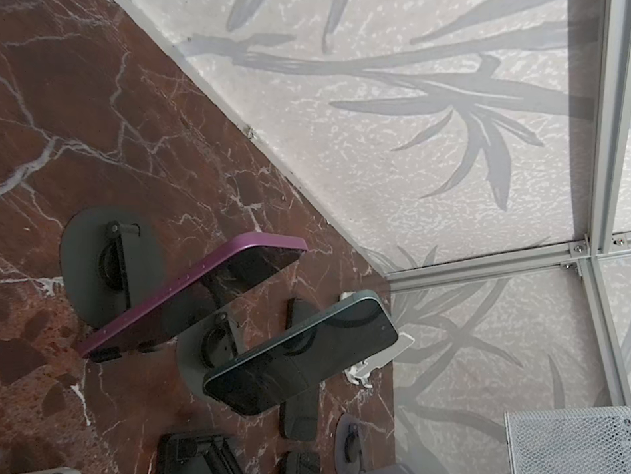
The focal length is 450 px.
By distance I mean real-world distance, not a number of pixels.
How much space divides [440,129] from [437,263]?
0.38 metres

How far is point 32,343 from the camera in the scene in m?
0.28

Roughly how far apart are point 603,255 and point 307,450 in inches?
23.65

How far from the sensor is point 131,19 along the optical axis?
0.39 m

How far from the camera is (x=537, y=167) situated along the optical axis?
0.61 meters

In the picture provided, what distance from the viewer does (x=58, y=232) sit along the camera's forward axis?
0.993ft

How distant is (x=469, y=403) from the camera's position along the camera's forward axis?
30.78 inches

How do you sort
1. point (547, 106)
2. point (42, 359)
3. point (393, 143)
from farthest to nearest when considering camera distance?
point (393, 143), point (547, 106), point (42, 359)

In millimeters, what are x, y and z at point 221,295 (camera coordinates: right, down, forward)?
(-60, 36, 299)

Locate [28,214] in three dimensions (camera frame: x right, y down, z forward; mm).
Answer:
(-173, -13, 288)

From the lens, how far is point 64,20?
13.21 inches

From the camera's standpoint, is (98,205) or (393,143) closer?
(98,205)

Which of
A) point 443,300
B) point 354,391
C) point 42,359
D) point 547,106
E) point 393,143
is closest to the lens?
point 42,359

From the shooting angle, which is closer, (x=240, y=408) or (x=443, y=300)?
(x=240, y=408)

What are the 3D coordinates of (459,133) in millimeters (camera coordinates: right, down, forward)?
(186, -123, 563)

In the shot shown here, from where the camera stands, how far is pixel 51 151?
308 millimetres

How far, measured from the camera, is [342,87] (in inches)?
19.88

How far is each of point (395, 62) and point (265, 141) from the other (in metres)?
0.19

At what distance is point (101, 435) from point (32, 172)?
0.531ft

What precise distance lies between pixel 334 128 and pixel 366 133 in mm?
42

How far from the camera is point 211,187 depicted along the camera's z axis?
0.44 meters

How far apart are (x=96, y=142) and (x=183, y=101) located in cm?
11.2
